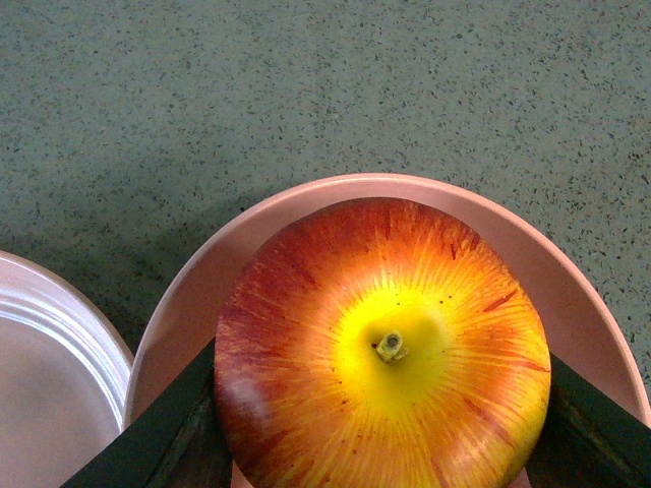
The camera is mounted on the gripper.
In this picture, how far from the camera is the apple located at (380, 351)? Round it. 7 centimetres
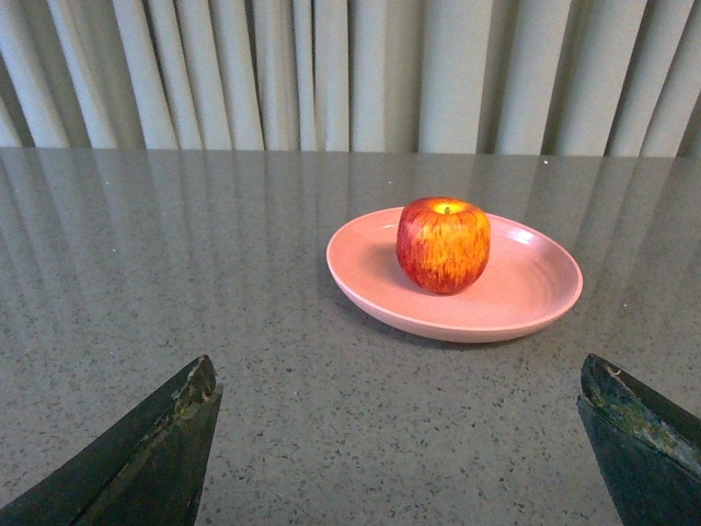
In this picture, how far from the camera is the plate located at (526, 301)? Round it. 33 centimetres
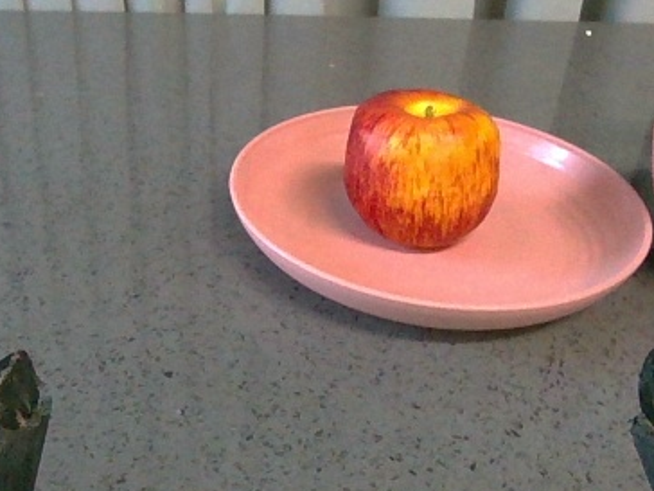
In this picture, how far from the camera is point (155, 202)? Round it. 37 centimetres
